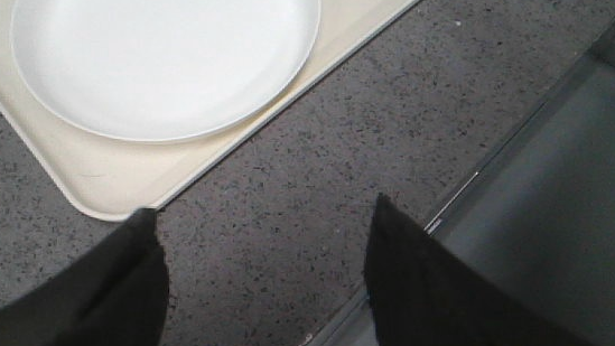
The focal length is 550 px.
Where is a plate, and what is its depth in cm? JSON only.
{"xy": [166, 20], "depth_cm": 34.8}
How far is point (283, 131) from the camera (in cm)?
31.0
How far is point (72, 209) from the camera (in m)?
0.292
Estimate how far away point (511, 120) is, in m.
0.308
